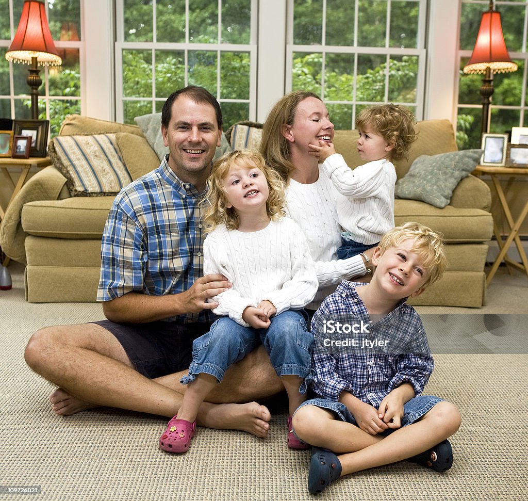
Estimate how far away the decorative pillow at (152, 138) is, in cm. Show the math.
Opposite edges: (151, 113), (160, 160)
Physical size ≈ 31.6 cm
Size in pixels = √((160 - 151)² + (160 - 113)²) = 48 px
Focal length ≈ 600 px
Depth = focal length · physical size / size in pixels = 600 · 31.6 / 48 = 395.0 cm
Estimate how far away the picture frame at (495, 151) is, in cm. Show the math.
Opposite edges: (493, 133), (493, 165)
Physical size ≈ 22.2 cm
Size in pixels = 165 - 133 = 32 px
Depth = focal length · physical size / size in pixels = 600 · 22.2 / 32 = 416.2 cm
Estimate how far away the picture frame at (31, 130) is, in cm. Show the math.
Opposite edges: (31, 119), (31, 157)
Physical size ≈ 25.7 cm
Size in pixels = 157 - 119 = 38 px
Depth = focal length · physical size / size in pixels = 600 · 25.7 / 38 = 405.8 cm
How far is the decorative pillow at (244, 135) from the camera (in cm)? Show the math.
Opposite edges: (225, 135), (261, 135)
Physical size ≈ 23.5 cm
Size in pixels = 261 - 225 = 36 px
Depth = focal length · physical size / size in pixels = 600 · 23.5 / 36 = 391.7 cm
